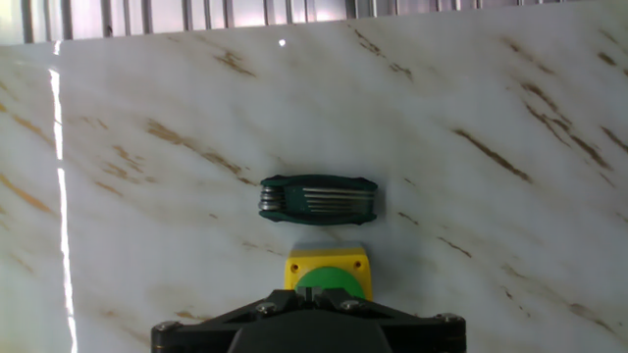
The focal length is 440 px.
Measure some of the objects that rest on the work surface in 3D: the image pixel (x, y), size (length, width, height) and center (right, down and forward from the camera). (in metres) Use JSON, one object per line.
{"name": "green folding hex key set", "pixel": [305, 199], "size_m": [0.108, 0.047, 0.020], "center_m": [0.004, 0.022, 0.428]}

